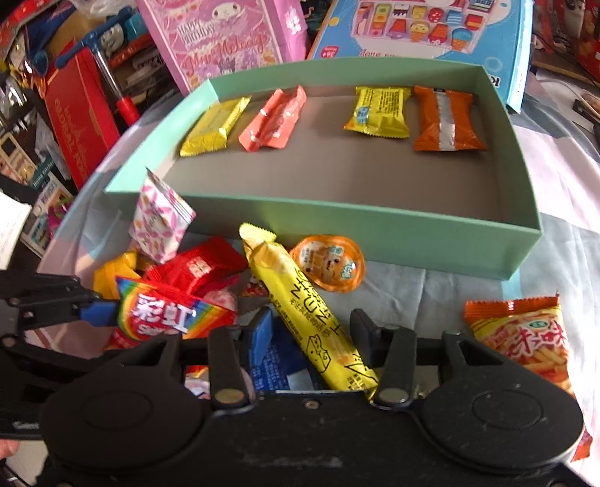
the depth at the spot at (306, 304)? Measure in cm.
15.6 cm
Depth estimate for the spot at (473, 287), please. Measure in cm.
16.5 cm
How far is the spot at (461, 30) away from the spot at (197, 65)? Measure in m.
0.414 m
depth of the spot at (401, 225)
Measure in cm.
15.0 cm
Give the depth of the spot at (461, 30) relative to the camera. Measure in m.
0.253 m
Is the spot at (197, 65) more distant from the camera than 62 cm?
No
